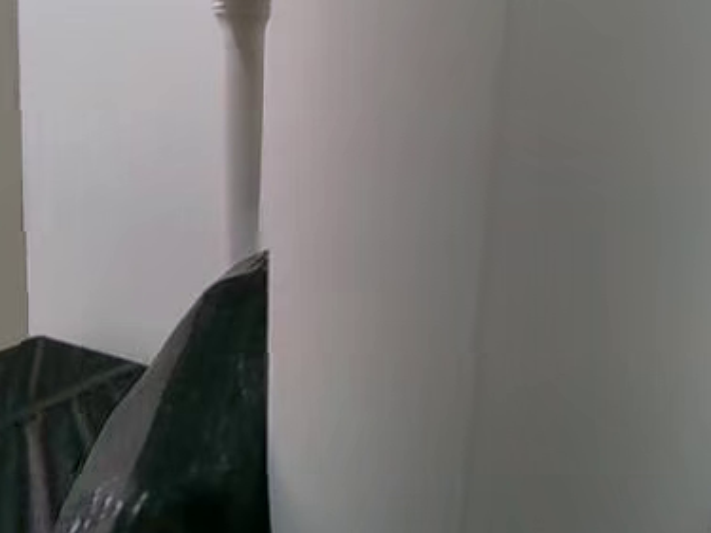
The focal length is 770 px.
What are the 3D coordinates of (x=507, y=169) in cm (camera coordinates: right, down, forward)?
(1.2, -0.7, 5.8)

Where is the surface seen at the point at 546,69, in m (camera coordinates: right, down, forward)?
(0.014, -0.015, 0.055)

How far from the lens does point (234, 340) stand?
68 millimetres

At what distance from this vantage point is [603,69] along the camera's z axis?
0.055 m

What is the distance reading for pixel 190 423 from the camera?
6.1cm

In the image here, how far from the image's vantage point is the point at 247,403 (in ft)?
0.206

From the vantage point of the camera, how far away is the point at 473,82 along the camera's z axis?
56 millimetres

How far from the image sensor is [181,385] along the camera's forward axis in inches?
2.54

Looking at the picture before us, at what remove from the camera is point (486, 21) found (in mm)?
55

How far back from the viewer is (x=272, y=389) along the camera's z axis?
6.2 cm

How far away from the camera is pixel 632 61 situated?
0.181 ft

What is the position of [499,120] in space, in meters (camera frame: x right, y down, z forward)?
(0.011, -0.011, 0.057)
